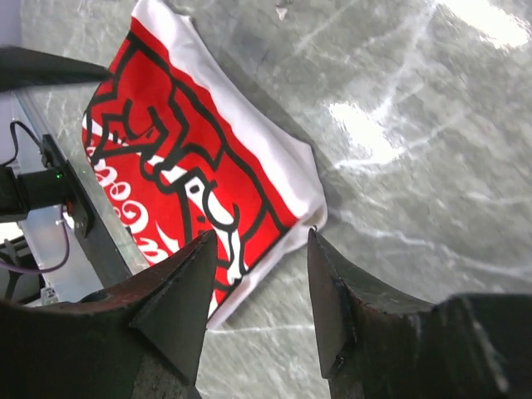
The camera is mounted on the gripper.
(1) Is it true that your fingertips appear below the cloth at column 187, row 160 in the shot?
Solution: yes
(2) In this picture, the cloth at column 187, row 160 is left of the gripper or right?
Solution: left
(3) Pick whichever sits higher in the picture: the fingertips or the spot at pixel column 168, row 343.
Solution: the fingertips
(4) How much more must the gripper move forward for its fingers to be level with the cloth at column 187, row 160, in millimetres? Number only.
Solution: 106
